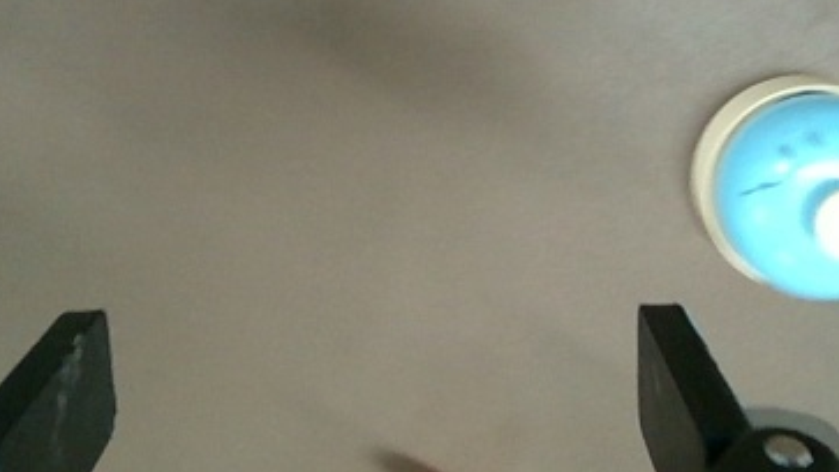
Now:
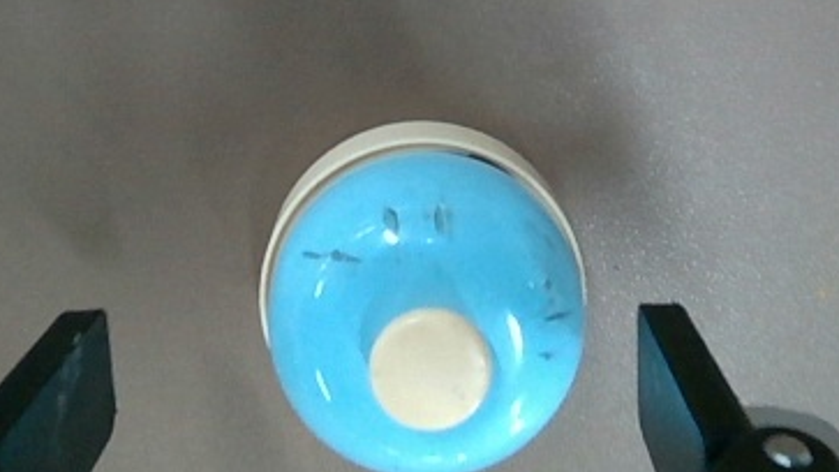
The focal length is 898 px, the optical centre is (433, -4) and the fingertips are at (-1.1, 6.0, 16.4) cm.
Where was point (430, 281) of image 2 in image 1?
[826, 175]
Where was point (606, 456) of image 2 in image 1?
out of view
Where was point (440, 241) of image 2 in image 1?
[820, 150]
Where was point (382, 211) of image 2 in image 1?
[777, 149]
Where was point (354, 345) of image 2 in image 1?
[801, 230]
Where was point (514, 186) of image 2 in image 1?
out of view
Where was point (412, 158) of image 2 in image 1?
[772, 111]
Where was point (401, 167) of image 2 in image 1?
[770, 119]
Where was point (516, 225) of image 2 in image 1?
out of view
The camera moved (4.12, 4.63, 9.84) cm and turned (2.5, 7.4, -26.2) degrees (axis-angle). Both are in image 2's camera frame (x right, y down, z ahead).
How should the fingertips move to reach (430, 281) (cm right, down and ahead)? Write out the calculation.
In image 1: (826, 175)
Lens distortion: small
Corrected for the turn = (826, 175) rotated by (-2.5, -7.4, 26.2) degrees = (580, 333)
Parallax in x = 580 − 430 = 150 px
Pixels from centre = 580 − 433 = 147 px
Depth = (focal length × move right − pixels from centre × move ahead) ÷ parallax = (898 × 4.12 − 147 × 9.84) ÷ 150 = (3699.76 − 1446.48) ÷ 150 = 2253.28 ÷ 150 = 15.0 cm
Right of the camera = (x − centre x) × depth ÷ focal length = (430 − 433) × 15.0 ÷ 898 = -0.1 cm
Down from the camera = (y − centre y) × depth ÷ focal length = (281 − (-4)) × 15.0 ÷ 898 = 4.8 cm
From the fingertips = (right, down, depth) − fingertips = (-0.1, 4.8, 15.0) − (-1.1, 6.0, 16.4) = (1.0, -1.2, -1.4) cm
Between the fingers? maybe
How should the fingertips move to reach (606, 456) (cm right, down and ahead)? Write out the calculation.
In image 1: out of view, so can't triangulate
Depth ≈ 18.6 cm
Right of the camera = (x − centre x) × depth ÷ focal length = (606 − 433) × 18.6 ÷ 898 = 3.6 cm
Down from the camera = (y − centre y) × depth ÷ focal length = (456 − (-4)) × 18.6 ÷ 898 = 9.5 cm
From the fingertips = (right, down, depth) − fingertips = (3.6, 9.5, 18.6) − (-1.1, 6.0, 16.4) = (4.7, 3.5, 2.2) cm
Between the fingers? no
